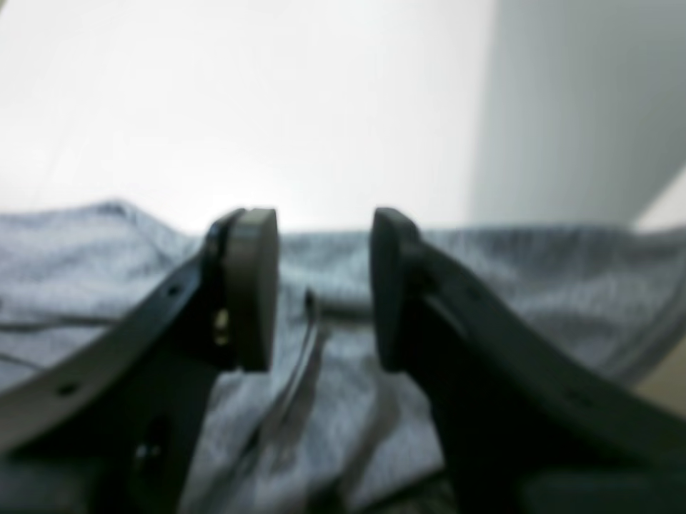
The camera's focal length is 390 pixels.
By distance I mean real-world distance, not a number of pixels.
- point-to-point distance pixel [329, 145]–pixel [466, 160]: 4 inches
- camera-to-pixel [311, 145] distance: 12 inches
- depth at pixel [632, 338]: 8 inches
- Euclidean distance pixel [524, 354] to pixel [673, 203]: 9 inches
- farther from lens, pixel [674, 165] or pixel [524, 354]: pixel [674, 165]
- pixel [329, 145] depth value: 12 inches
- depth to pixel [673, 203]: 9 inches
- line length pixel [311, 145] to pixel [632, 338]: 9 inches
